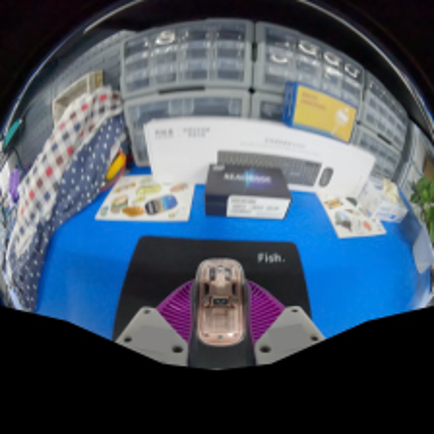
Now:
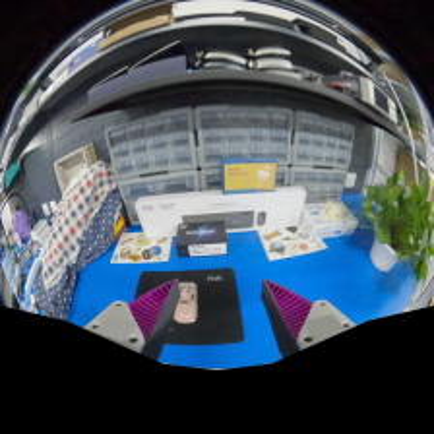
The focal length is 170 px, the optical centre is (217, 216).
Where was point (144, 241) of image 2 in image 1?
[150, 187]
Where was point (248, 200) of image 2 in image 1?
[319, 146]
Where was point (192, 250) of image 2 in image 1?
[233, 206]
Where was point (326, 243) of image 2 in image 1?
[384, 227]
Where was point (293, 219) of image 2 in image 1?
[355, 189]
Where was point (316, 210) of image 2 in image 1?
[379, 184]
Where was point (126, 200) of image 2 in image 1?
[133, 129]
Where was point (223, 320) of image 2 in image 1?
hidden
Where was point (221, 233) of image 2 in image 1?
[281, 185]
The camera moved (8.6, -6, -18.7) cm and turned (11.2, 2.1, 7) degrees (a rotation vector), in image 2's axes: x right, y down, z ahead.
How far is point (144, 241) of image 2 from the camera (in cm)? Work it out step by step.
Match in image 1: (150, 187)
Lens distortion: too large to triangulate
Depth by eye ≈ 54.5 cm
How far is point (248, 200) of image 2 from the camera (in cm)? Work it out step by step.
Match in image 1: (319, 146)
Lens distortion: too large to triangulate
Depth by eye ≈ 49.0 cm
